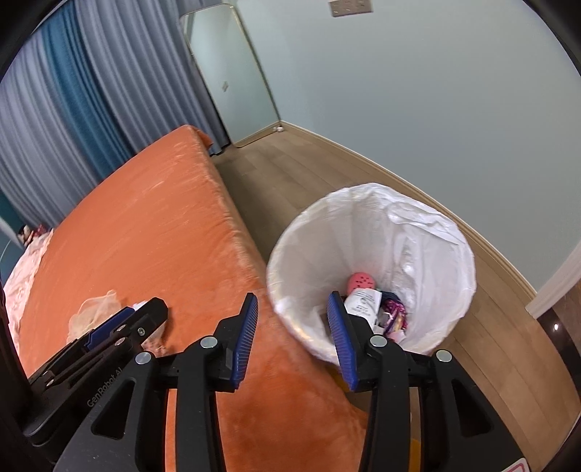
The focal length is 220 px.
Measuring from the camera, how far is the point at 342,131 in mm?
1204

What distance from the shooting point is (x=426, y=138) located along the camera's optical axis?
713 millimetres

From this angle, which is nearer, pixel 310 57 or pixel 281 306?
pixel 281 306

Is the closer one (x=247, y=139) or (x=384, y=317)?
(x=384, y=317)

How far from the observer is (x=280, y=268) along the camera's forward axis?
0.899 feet

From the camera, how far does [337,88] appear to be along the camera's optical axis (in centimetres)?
99.2

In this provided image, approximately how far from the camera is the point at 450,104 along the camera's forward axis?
516mm

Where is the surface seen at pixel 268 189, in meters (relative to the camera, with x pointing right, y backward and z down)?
(-0.140, -1.308, -0.324)

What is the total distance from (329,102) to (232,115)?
0.993 meters

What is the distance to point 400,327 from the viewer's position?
391 mm

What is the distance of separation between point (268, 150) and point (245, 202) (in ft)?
2.042

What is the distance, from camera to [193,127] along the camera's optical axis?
1171 mm

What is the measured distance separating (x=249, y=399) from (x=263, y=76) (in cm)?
217.9

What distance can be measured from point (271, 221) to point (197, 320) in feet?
2.832

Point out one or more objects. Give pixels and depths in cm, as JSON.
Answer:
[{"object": "trash bin", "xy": [417, 232], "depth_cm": 29.3}]

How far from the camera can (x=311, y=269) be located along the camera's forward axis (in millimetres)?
365

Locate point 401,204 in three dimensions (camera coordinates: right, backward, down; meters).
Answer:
(0.153, -0.288, -0.055)
